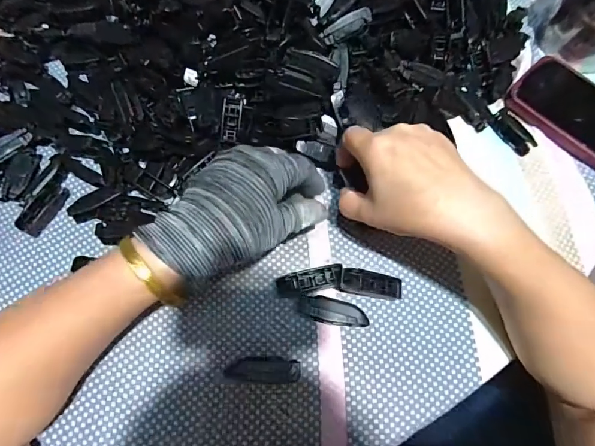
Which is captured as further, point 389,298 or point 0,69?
point 0,69

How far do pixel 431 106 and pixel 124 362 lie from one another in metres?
0.337

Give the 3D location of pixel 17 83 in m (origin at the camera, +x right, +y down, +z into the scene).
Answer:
(-0.278, -0.138, 0.365)

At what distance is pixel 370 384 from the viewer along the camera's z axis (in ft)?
0.942

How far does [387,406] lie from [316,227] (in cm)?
14.9

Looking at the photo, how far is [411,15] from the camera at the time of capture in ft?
1.218

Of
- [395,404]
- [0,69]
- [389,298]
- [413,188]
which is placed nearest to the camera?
[413,188]

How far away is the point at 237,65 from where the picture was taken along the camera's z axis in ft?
1.041

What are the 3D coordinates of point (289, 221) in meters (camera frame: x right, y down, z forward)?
(-0.006, -0.001, 0.257)

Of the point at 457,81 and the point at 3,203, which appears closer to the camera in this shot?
the point at 3,203

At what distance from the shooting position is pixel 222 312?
0.998 ft

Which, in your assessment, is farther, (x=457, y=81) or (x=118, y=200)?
(x=457, y=81)

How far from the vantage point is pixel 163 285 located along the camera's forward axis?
0.223m

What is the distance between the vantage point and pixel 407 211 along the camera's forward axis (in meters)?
0.243

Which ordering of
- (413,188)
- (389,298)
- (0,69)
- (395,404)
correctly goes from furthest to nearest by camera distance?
(0,69)
(389,298)
(395,404)
(413,188)

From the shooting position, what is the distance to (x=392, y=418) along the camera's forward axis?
280mm

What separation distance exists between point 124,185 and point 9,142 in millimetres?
111

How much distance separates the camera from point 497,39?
39.2 cm

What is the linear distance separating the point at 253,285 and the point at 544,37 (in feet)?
1.334

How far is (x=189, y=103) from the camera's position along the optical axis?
317mm

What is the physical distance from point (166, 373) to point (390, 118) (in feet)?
0.919

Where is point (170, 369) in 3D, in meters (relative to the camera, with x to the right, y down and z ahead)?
(-0.098, 0.113, 0.288)

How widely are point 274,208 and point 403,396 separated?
0.175m
